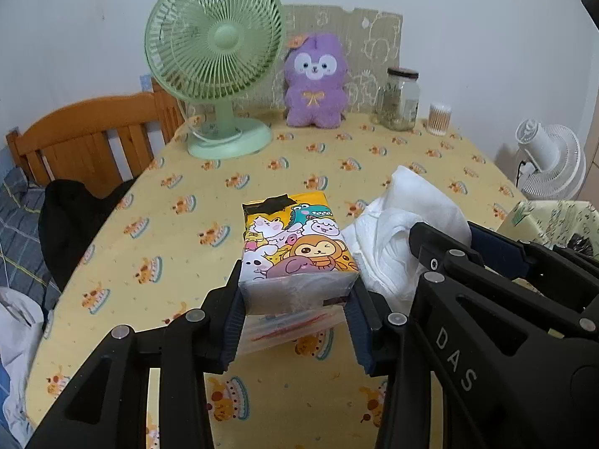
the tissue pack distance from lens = 0.100 m
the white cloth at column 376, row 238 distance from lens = 0.125 m
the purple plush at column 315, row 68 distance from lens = 0.491 m
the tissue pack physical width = 0.046 m
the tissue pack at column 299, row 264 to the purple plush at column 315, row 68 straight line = 0.497 m
